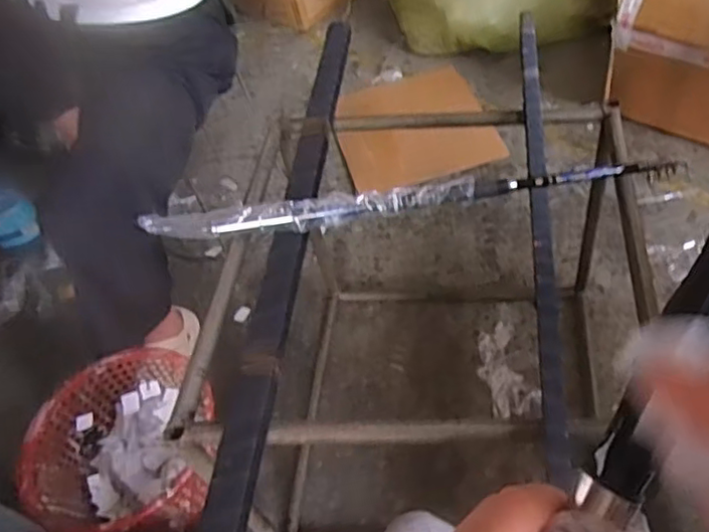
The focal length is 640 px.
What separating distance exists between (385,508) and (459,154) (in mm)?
879

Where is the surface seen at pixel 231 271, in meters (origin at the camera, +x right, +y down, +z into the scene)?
(-0.154, 0.005, 0.850)

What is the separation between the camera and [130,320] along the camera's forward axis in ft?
3.660

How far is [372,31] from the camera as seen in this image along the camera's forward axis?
1909mm

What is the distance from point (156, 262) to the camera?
1143mm

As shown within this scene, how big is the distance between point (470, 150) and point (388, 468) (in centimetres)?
82.1

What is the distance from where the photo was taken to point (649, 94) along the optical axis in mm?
1401

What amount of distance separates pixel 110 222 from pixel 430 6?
1.126 metres

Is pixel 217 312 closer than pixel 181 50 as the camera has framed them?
Yes

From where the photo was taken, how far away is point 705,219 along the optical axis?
1.327m

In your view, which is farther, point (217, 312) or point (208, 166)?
point (208, 166)

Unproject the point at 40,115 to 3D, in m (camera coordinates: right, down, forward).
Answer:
(-0.710, -0.349, 1.555)

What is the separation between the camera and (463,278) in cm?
135.6

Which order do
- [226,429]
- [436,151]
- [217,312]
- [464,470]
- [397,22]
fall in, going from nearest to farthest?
[226,429]
[217,312]
[464,470]
[436,151]
[397,22]

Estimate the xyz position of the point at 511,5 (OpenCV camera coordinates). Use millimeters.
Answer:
(425, -706, 1656)

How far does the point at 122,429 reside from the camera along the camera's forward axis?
1127 mm

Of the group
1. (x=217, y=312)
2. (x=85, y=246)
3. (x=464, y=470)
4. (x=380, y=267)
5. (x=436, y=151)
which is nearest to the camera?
(x=217, y=312)

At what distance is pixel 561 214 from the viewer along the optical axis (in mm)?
1437

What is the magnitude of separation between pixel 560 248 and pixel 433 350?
14.66 inches

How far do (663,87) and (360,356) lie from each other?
915 mm

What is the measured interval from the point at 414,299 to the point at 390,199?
1.846 feet

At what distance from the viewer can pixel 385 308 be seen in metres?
1.344

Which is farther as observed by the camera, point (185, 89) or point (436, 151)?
point (436, 151)
